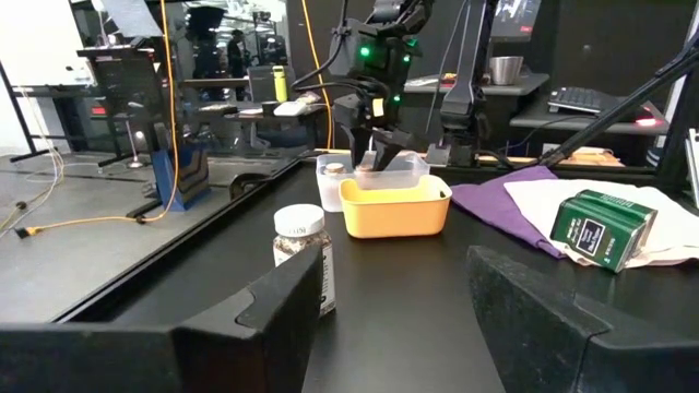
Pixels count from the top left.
**Depth estimate for the point at (x=606, y=20), please. Answer in a sentence.**
The camera is 1.59 m from the point at (x=606, y=20).

**the depth at the point at (x=553, y=328)? Answer in a sentence.**
The camera is 0.06 m from the point at (x=553, y=328).

**Along the camera's optical axis, how much farther is the point at (x=196, y=54) than the point at (x=84, y=282)? Tell me briefly.**
1.60 m farther.

**The point at (x=623, y=206) or the point at (x=131, y=67), which one's closer? Tell me briefly.**
The point at (x=623, y=206).

**How far into the scene is the point at (x=362, y=141), counting from the camera? Tell me briefly.**
Looks like 0.60 m.

